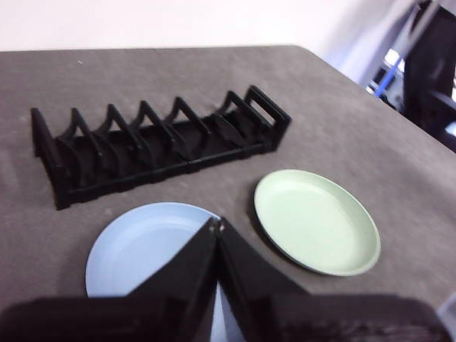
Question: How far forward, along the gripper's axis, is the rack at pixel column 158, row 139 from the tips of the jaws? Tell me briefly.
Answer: Something like 41.2 cm.

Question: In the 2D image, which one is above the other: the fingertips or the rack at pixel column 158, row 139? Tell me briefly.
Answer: In the 2D image, the rack at pixel column 158, row 139 is above the fingertips.

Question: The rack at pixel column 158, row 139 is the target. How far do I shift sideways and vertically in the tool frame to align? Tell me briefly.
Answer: It's 9.3 cm to the left and 9.2 cm down.

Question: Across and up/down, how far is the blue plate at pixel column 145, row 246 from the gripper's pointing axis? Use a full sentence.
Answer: Move the gripper 9.0 cm to the left and 18.5 cm down.

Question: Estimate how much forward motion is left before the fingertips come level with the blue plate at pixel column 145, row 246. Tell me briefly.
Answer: Close to 25.7 cm.

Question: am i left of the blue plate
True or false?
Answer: False.

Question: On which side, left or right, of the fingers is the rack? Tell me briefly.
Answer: I'm going with left.

